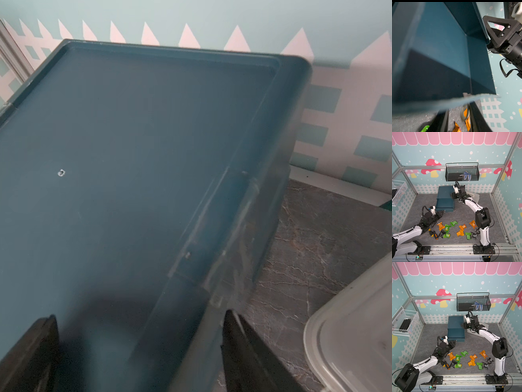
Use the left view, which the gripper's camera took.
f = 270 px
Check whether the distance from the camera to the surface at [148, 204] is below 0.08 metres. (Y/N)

N

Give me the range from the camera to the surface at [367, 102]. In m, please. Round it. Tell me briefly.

The surface at [367, 102] appears at a camera distance of 0.30 metres.

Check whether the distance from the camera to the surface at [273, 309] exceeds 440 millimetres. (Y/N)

N

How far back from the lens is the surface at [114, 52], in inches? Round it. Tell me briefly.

The camera is separated from the surface at [114, 52] by 7 inches.

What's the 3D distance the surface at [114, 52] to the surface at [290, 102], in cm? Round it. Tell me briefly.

distance from the surface at [114, 52] to the surface at [290, 102] is roughly 12 centimetres

